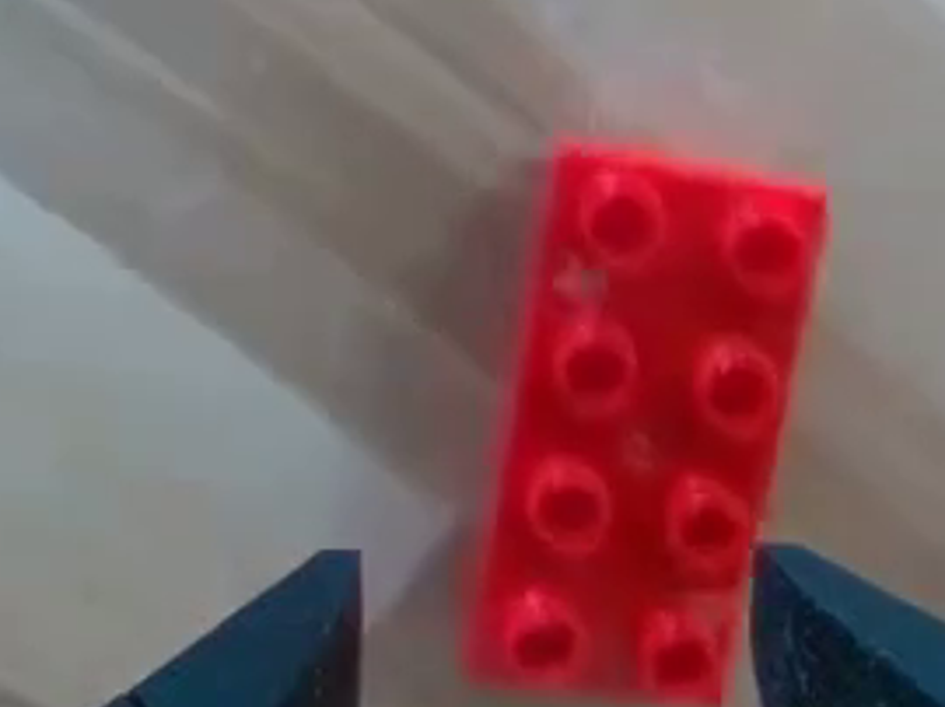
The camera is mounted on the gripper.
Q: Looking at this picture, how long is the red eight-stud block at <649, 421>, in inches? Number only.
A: 2.5
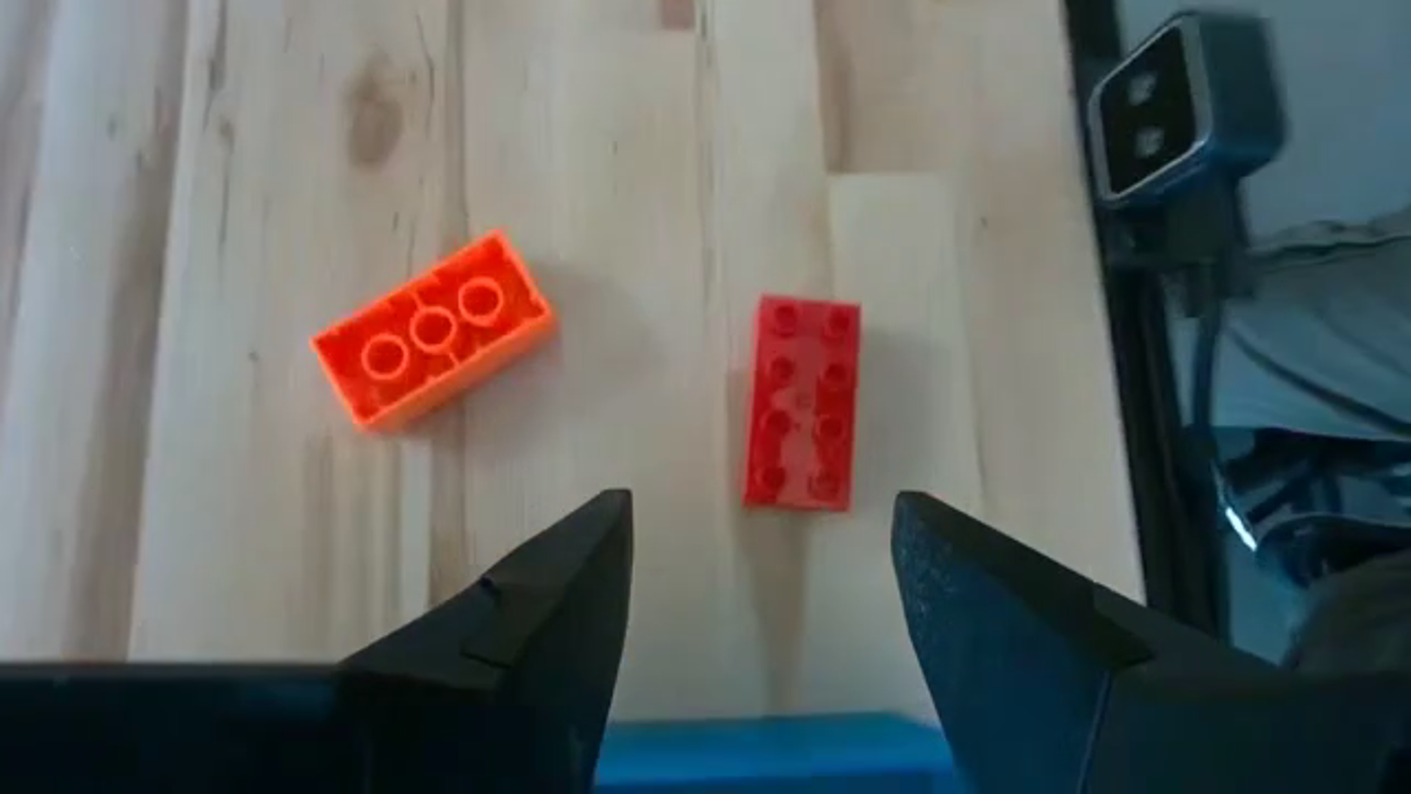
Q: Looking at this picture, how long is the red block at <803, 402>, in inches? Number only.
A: 2.5
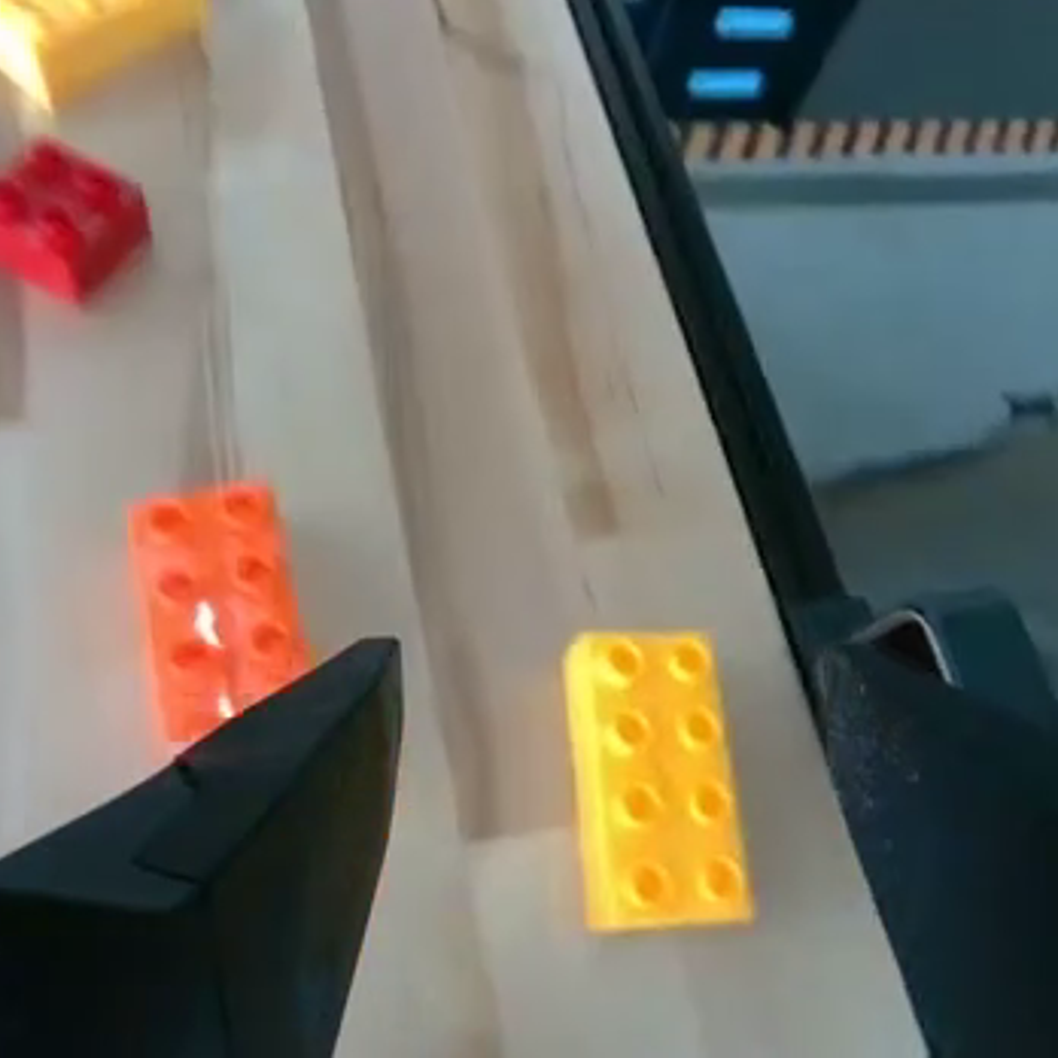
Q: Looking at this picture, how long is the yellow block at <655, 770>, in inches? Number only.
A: 2.5
